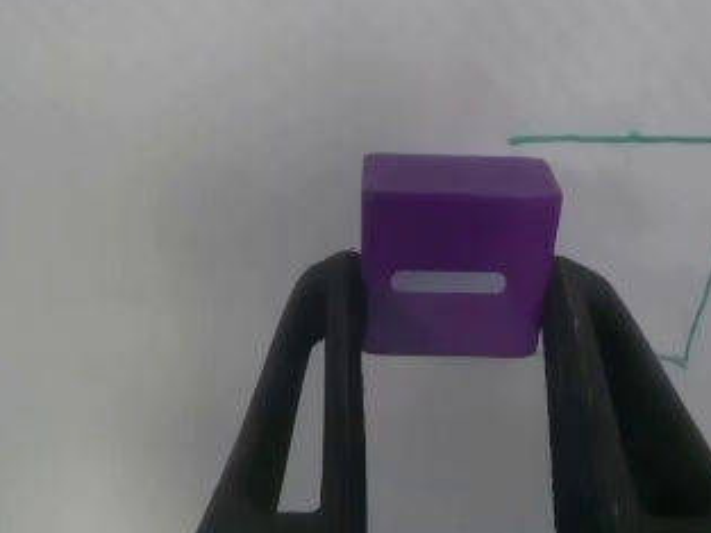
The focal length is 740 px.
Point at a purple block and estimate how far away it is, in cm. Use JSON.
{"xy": [459, 212], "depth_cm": 11.0}
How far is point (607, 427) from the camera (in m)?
0.087
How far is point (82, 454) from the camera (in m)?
0.188
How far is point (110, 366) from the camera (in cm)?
17.3
